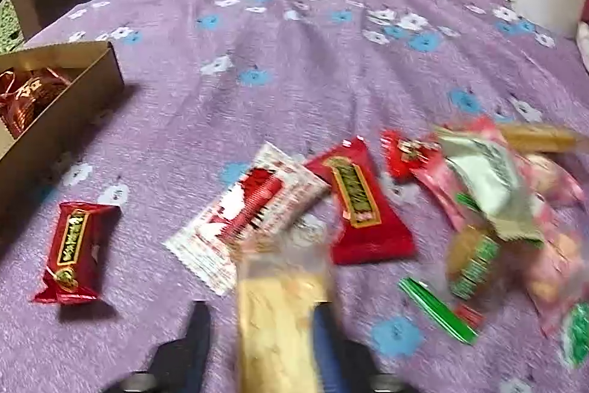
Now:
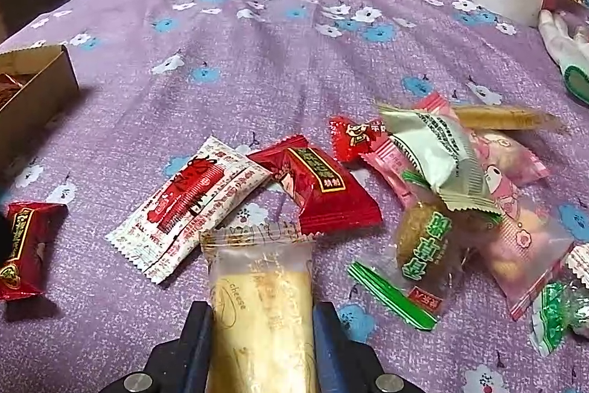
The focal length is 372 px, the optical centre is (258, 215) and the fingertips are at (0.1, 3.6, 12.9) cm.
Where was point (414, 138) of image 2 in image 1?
[468, 164]
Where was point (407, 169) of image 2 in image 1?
[460, 192]
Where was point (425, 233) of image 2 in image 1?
[474, 255]
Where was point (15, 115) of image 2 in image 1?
[62, 111]
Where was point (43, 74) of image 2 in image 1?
[90, 71]
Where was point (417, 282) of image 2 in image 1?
[464, 300]
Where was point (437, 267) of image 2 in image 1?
[482, 286]
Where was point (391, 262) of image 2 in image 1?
[440, 278]
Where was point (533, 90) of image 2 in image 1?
[571, 108]
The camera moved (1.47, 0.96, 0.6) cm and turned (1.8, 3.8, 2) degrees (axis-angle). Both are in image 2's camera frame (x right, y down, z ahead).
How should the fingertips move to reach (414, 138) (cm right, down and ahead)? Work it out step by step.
Match in image 1: (468, 164)
Lens distortion: large, but it has little effect on this depth
With the camera's turn undone = (468, 164) rotated by (-1.8, -3.8, -2) degrees = (434, 171)
Disparity in y = 171 − 138 = 33 px
Pixels from centre = 171 − 215 = -44 px
Depth = (focal length × move down − pixels from centre × move ahead) ÷ disparity = (372 × 0.96 − (-44) × 0.6) ÷ 33 = (357.12 − (-26.4)) ÷ 33 = 383.52 ÷ 33 = 11.6 cm
Right of the camera ≈ 5.3 cm
Down from the camera ≈ -2.6 cm
From the fingertips = (right, down, depth) − fingertips = (5.3, -2.6, 11.6) − (0.1, 3.6, 12.9) = (5.2, -6.2, -1.3) cm
Would the fingertips close on that exact spot? no
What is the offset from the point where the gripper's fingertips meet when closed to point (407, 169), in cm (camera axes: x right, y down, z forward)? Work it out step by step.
Match in image 1: (460, 192)
Lens distortion: large, but it has little effect on this depth
With the camera's turn undone = (460, 192) rotated by (-1.8, -3.8, -2) degrees = (428, 198)
Disparity in y = 198 − 169 = 29 px
Pixels from centre = 198 − 215 = -17 px
Depth = (focal length × move down − pixels from centre × move ahead) ÷ disparity = (372 × 0.96 − (-17) × 0.6) ÷ 29 = (357.12 − (-10.2)) ÷ 29 = 367.32 ÷ 29 = 12.7 cm
Right of the camera ≈ 5.4 cm
Down from the camera ≈ -1.7 cm
From the fingertips = (right, down, depth) − fingertips = (5.4, -1.7, 12.7) − (0.1, 3.6, 12.9) = (5.3, -5.3, -0.2) cm
Would the fingertips close on that exact spot? no
